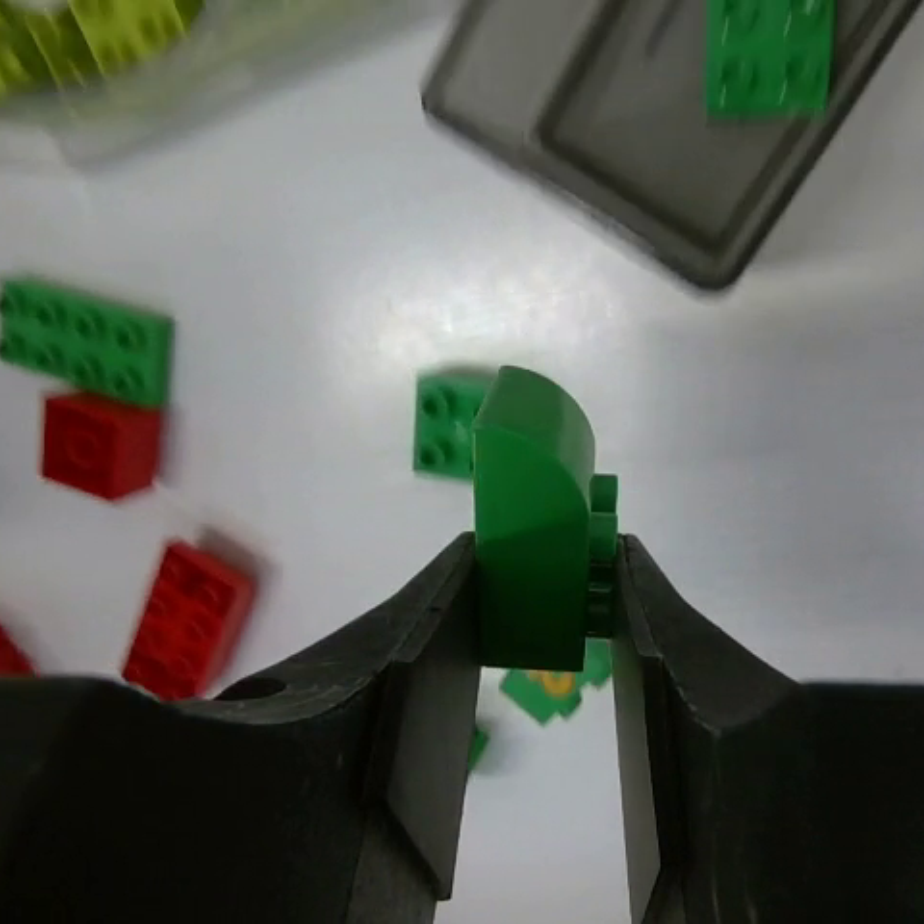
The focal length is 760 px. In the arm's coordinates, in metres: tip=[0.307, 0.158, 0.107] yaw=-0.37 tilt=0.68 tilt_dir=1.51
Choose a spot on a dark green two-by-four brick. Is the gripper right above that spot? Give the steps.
Dark green two-by-four brick: pixel (108, 347)
Going straight down, the gripper lands at: (547, 553)
Gap right in the picture ≈ -0.180 m
Gap up in the picture ≈ 0.029 m
Picture right, in the arm's axes = (cos(yaw), sin(yaw)) = (cos(-0.37), sin(-0.37)) = (0.932, -0.362)
Picture up, in the arm's axes = (-sin(yaw), cos(yaw)) = (0.362, 0.932)
Move = gap right × picture right + gap up × picture up = -0.180 × (0.932, -0.362) + 0.029 × (0.362, 0.932) = (-0.157, 0.092) m
Target = tip + move = (0.307, 0.158) + (-0.157, 0.092) = (0.150, 0.250) m
Distance to move = √((-0.157)² + 0.092²) = 0.182 m
Lined up (within 0.02 m)? 0.182 ≥ 0.02, so no
